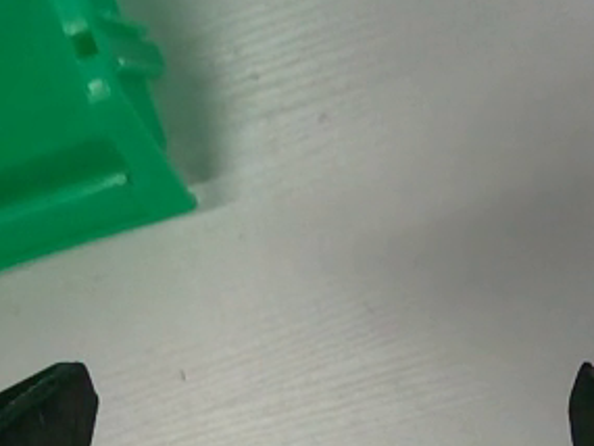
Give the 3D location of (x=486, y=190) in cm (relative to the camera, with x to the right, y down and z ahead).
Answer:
(7.1, -1.2, 30.6)

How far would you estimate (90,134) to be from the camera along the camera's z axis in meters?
0.316

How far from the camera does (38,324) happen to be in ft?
1.087

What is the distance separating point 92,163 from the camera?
1.041 feet

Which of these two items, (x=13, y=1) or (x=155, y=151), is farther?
(x=13, y=1)

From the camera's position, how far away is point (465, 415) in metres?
0.318

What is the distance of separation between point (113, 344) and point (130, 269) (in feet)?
0.104

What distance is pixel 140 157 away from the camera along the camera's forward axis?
0.262 meters

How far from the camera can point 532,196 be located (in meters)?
0.304

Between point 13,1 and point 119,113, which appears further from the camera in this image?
point 13,1

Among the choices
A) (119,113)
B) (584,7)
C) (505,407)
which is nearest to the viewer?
(119,113)

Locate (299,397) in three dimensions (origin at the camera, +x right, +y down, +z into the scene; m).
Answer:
(0.001, 0.069, 0.324)

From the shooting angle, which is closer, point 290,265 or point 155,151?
point 155,151

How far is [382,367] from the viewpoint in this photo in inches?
12.56

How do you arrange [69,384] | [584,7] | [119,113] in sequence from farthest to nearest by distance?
[584,7] → [119,113] → [69,384]

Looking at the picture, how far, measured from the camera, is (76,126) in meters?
0.316

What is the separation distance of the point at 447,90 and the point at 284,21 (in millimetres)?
65

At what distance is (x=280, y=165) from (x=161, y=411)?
0.111 m

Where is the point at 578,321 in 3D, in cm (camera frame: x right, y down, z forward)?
(10.8, 3.8, 30.9)

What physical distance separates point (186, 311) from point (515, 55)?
6.21 inches

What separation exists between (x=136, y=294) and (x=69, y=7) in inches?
4.96

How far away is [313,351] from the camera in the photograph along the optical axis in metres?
0.321

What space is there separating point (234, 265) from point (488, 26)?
0.130 meters
